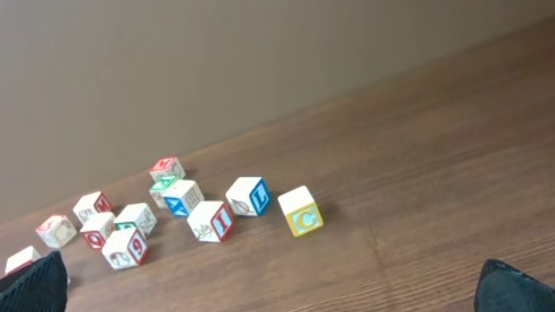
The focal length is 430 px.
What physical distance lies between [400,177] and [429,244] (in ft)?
0.310

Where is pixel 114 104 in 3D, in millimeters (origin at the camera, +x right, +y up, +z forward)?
(-235, 75, 607)

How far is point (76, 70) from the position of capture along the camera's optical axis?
0.578m

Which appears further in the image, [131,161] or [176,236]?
[131,161]

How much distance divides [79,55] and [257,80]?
0.248 m

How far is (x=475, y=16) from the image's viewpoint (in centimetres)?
59.5

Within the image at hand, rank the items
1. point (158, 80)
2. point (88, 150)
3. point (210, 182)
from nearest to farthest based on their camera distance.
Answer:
point (210, 182)
point (158, 80)
point (88, 150)

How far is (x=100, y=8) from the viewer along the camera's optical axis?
1.782 feet

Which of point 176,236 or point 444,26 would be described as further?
point 444,26

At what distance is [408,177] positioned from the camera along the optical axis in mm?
413

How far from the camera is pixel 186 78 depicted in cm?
59.9

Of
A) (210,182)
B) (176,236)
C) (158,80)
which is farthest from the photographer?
(158,80)

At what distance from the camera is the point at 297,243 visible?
1.288 ft

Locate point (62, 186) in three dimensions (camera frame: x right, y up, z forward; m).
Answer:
(-0.335, -0.048, 0.661)

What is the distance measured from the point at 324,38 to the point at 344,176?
231mm

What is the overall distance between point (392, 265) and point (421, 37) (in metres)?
0.389

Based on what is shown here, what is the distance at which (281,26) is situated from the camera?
22.71 inches

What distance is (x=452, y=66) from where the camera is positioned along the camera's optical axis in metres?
0.581

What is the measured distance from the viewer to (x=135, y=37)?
565 millimetres

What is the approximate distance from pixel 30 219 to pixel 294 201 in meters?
0.473

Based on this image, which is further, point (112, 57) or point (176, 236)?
point (112, 57)

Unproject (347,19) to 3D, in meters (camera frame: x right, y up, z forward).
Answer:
(0.096, 0.191, 0.580)

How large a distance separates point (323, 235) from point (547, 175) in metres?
0.192
